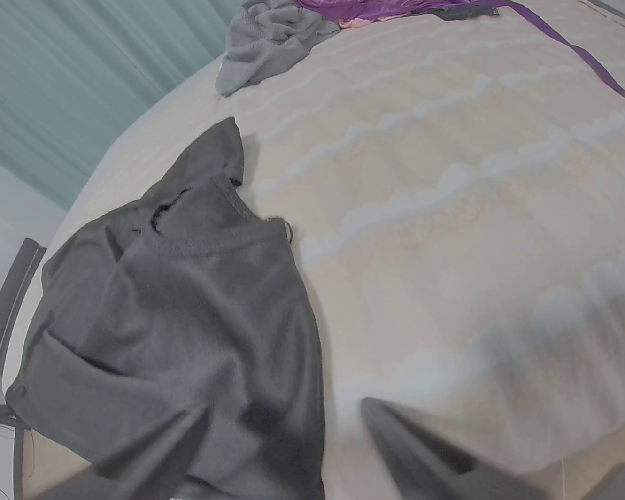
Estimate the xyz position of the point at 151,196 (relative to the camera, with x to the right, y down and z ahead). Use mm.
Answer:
(-170, -62, 228)

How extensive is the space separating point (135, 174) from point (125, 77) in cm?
147.4

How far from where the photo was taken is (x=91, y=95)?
3.608ft

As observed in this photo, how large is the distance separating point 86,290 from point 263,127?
0.30m

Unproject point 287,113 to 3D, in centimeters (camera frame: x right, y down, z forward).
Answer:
(-2.3, -13.9, 23.3)

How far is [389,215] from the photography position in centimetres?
12.2

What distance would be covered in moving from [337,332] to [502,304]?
0.07 metres

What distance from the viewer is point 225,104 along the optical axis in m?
0.34

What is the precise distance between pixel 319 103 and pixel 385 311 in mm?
205

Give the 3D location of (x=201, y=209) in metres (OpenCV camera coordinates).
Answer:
(-0.073, -0.028, 0.153)

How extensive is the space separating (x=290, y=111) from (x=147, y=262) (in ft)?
0.65

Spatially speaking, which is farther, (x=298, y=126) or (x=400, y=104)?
(x=298, y=126)

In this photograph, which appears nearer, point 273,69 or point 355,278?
point 355,278

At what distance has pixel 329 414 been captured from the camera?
0.280 feet

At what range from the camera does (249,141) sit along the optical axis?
0.760ft

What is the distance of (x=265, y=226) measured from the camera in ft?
0.55

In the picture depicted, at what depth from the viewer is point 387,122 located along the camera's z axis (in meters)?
0.16

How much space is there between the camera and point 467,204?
0.356 ft

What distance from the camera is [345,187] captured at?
144 millimetres

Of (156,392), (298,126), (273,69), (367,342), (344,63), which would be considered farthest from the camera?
(273,69)

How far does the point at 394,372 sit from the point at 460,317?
0.03 m

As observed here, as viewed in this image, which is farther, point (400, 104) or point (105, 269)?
point (105, 269)

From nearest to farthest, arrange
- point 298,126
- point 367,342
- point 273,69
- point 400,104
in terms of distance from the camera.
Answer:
1. point 367,342
2. point 400,104
3. point 298,126
4. point 273,69
